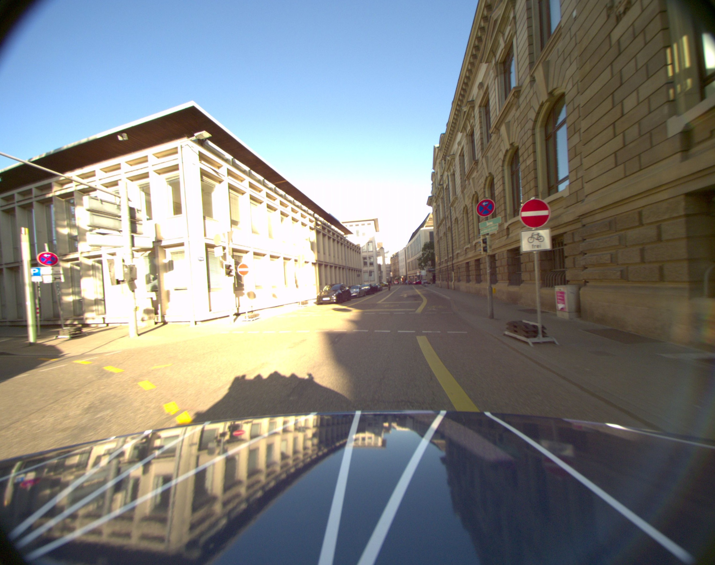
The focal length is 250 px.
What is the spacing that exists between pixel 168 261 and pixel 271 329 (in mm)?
7098

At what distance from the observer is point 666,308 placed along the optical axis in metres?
4.67

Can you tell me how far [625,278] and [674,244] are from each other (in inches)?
49.0

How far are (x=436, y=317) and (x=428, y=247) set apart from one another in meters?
61.5

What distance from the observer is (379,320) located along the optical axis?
405 inches

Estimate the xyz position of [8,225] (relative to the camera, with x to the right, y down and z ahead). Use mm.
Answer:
(-23024, -3933, 16525)

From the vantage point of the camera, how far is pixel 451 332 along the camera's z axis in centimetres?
753

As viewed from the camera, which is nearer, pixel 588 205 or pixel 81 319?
pixel 588 205

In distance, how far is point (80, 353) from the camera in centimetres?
840

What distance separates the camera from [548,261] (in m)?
9.56

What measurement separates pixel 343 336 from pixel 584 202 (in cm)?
798

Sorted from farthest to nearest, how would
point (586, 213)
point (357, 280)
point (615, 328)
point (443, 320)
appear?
point (357, 280) > point (443, 320) > point (586, 213) > point (615, 328)

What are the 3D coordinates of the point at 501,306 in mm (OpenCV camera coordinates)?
(6952, 1050, 12289)

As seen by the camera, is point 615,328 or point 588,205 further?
point 588,205

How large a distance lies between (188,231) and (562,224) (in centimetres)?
1484

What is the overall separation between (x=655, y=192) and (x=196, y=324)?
15589 millimetres

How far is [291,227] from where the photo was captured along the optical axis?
2151cm

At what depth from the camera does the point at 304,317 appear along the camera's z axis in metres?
13.3

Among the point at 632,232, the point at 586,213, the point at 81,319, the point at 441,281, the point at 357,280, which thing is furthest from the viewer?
the point at 357,280

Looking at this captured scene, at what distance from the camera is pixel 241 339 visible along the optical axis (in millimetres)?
8662

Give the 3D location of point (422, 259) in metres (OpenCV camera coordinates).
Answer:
(18.34, -7.57, 72.59)

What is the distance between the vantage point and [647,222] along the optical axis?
5067mm

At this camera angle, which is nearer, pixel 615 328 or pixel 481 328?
pixel 615 328
